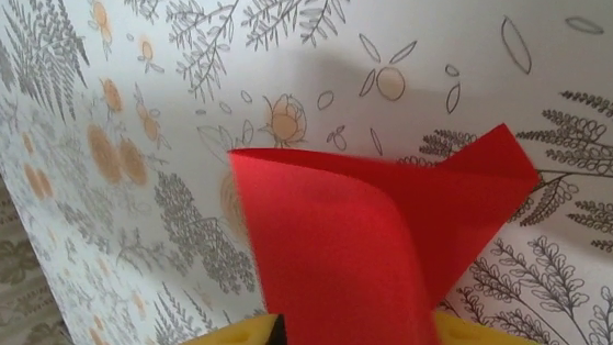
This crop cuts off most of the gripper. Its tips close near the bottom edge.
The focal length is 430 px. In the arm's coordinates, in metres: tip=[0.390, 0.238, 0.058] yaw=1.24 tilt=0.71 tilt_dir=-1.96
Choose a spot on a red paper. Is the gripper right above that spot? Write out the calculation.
Red paper: at (351, 268)
Going straight down, the gripper lands at: (428, 260)
Offset right in the image: about -0.026 m
Offset up in the image: about -0.012 m
Image right, in the arm's axes = (cos(yaw), sin(yaw)) = (cos(1.24), sin(1.24)) = (0.325, 0.946)
Image up, in the arm's axes = (-sin(yaw), cos(yaw)) = (-0.946, 0.325)
Move = offset right * image right + offset up * image up = -0.026 * (0.325, 0.946) + (-0.012) * (-0.946, 0.325) = (0.003, -0.028) m
Goal = tip + move = (0.390, 0.238) + (0.003, -0.028) = (0.393, 0.210) m
Length of the move = sqrt(0.003^2 + (-0.028)^2) = 0.028 m
Lined up (within 0.02 m)? 0.028 >= 0.02, so no
